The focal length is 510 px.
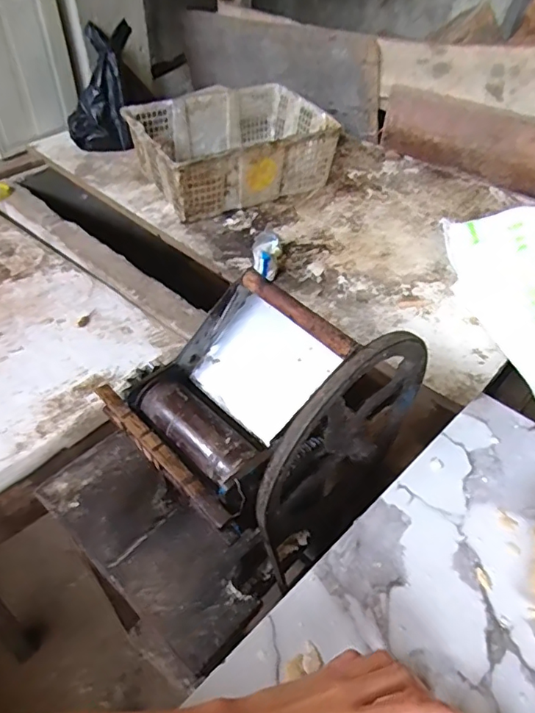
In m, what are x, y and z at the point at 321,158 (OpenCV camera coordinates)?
(0.143, -0.523, 1.359)

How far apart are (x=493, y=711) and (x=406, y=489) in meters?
0.189

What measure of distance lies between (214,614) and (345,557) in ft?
0.870

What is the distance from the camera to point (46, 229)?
4.165ft

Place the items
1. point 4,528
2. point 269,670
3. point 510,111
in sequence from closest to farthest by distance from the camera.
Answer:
point 269,670 → point 4,528 → point 510,111

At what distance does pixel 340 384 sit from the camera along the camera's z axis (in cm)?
45.5

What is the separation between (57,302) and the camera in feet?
3.558

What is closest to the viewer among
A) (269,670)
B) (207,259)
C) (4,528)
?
(269,670)

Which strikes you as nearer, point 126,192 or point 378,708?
point 378,708

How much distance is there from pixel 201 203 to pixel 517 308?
0.739m

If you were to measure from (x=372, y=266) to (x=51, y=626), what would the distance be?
1.109m

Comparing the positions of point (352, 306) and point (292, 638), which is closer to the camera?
point (292, 638)

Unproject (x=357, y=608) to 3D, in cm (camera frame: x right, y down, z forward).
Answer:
(7.6, 21.3, 43.4)

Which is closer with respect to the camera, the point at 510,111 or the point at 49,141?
the point at 510,111

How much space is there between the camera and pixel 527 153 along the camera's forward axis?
1344mm

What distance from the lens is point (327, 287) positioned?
1099 millimetres

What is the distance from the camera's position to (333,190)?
54.92 inches

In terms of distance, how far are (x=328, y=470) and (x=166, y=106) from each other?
1.163 meters

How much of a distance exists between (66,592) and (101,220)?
112.7 cm

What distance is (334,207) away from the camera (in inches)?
52.40

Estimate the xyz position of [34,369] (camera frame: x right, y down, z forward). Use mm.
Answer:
(-429, 24, 945)

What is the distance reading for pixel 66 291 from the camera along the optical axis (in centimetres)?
111.4

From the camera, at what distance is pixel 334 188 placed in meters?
1.400
